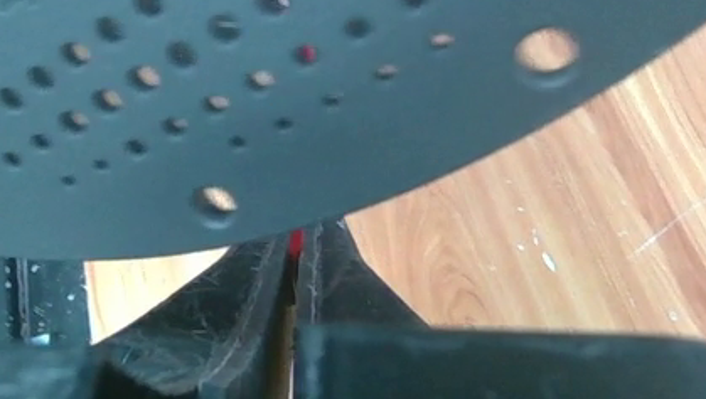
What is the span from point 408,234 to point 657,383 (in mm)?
307

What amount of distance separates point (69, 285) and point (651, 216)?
0.281 meters

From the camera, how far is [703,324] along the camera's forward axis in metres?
0.310

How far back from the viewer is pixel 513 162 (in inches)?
13.61

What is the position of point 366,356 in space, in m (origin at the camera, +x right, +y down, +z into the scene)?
(0.001, 0.007, 0.034)

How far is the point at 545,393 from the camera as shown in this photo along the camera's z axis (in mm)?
33

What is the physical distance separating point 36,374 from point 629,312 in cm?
31.1

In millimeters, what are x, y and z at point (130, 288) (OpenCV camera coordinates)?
(-107, 42, 347)

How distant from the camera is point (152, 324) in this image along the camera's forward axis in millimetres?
87

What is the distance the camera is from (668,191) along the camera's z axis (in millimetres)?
332

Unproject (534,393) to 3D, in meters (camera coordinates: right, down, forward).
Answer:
(0.008, 0.008, 0.033)

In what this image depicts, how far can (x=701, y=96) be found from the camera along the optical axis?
34.7 cm

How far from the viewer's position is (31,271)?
37.2 cm

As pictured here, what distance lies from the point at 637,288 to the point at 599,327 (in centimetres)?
2.4

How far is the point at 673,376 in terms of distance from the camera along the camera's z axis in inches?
1.33

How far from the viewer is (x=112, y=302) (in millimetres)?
346
